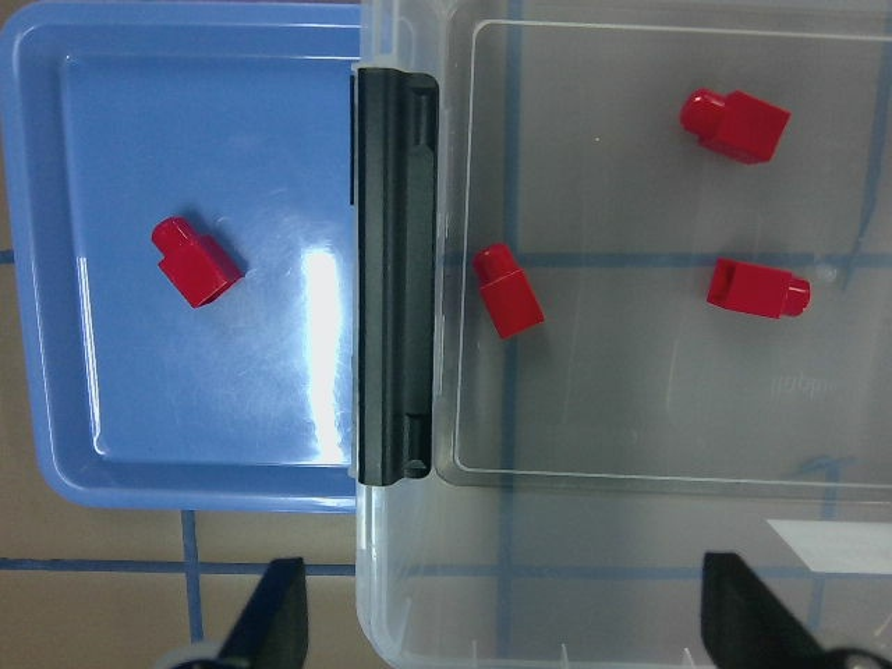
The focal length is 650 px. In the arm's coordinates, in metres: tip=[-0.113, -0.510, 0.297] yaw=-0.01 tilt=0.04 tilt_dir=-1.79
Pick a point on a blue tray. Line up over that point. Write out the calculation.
Blue tray: pixel (149, 112)
Going straight down, the gripper lands at: (474, 353)
Offset right in the picture ≈ -0.213 m
Offset up in the picture ≈ 0.167 m
Picture right, in the arm's axes = (cos(yaw), sin(yaw)) = (cos(-0.01), sin(-0.01)) = (1.000, -0.010)
Picture up, in the arm's axes = (-sin(yaw), cos(yaw)) = (0.010, 1.000)
Move = offset right × picture right + offset up × picture up = -0.213 × (1.000, -0.010) + 0.167 × (0.010, 1.000) = (-0.211, 0.169) m
Target = tip + move = (-0.113, -0.510) + (-0.211, 0.169) = (-0.324, -0.341) m
Length of the move = √((-0.211)² + 0.169²) = 0.270 m
Lined up before moving (within 0.02 m)? 0.270 ≥ 0.02, so no
